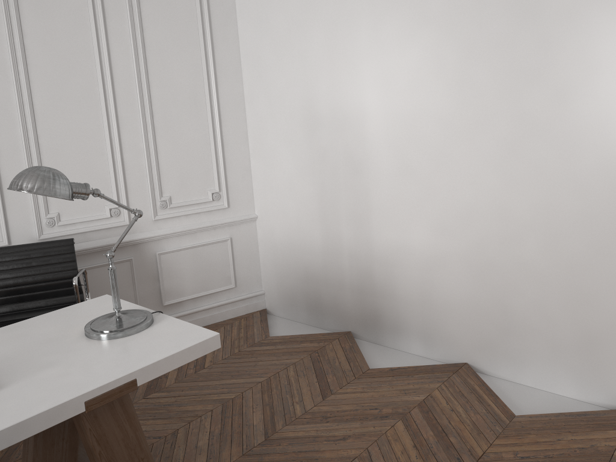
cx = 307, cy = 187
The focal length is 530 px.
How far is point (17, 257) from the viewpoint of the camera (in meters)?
3.16

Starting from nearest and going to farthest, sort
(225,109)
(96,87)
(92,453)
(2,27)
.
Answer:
(92,453), (2,27), (96,87), (225,109)

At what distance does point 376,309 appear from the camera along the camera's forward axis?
3621 millimetres

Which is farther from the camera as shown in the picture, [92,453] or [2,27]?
[2,27]

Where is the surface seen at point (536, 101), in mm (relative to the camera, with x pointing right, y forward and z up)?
(1166, 2709, 438)

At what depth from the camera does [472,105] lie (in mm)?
2942

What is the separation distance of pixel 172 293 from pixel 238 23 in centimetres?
212

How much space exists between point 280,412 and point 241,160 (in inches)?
79.3

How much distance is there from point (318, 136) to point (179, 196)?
1143 mm

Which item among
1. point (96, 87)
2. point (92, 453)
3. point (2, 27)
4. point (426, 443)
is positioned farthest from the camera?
point (96, 87)

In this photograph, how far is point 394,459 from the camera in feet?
7.81

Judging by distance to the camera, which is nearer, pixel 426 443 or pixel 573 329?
pixel 426 443

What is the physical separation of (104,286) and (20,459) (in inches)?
51.1

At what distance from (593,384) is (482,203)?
3.52 feet

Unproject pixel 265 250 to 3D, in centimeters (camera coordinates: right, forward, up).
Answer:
(-34, 430, -51)

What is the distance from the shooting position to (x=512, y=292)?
2.95 metres

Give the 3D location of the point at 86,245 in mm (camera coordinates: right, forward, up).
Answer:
(-1508, 3626, -395)

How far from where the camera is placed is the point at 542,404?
279 centimetres

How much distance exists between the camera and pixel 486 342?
3103mm

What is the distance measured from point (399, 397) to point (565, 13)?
84.2 inches

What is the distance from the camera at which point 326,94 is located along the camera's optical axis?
3631 millimetres

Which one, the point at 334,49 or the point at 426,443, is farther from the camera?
the point at 334,49

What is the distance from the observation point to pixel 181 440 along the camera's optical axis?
104 inches
